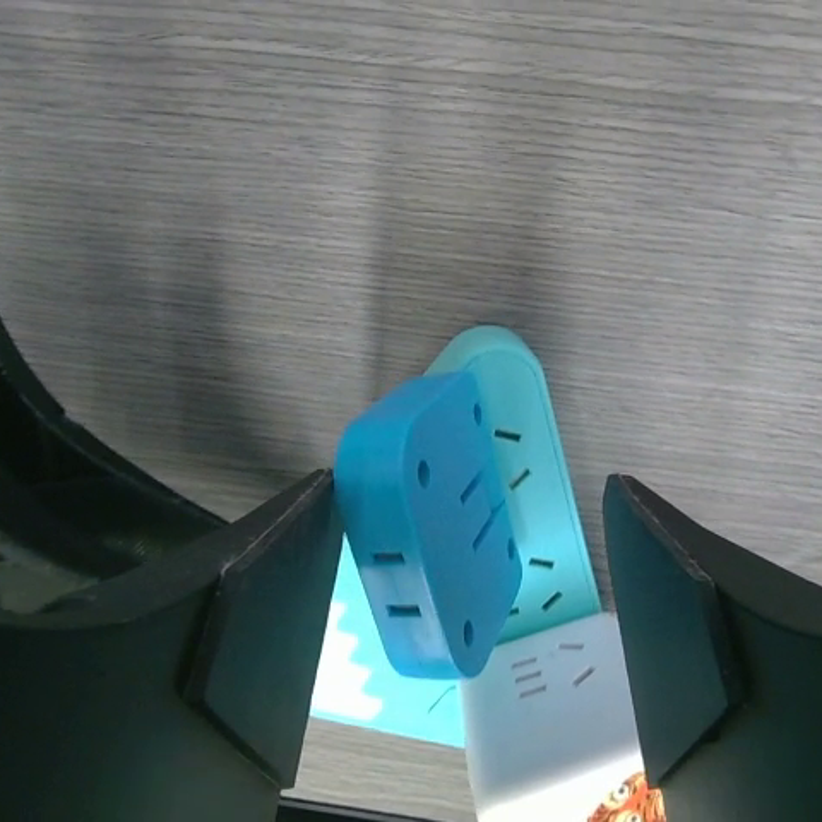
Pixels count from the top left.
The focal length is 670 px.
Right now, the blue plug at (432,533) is 1.3 cm from the gripper tips.
